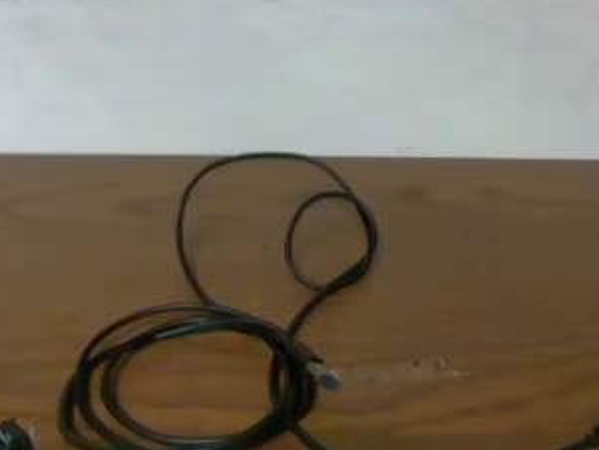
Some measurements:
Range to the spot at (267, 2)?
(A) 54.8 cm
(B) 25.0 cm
(A)
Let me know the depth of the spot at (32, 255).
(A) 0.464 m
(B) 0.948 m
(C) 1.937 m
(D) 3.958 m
(A)
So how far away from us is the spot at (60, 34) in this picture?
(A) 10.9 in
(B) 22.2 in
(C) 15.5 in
(B)
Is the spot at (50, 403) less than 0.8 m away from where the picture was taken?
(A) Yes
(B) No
(A)
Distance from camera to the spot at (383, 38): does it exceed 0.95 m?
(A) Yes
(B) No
(B)
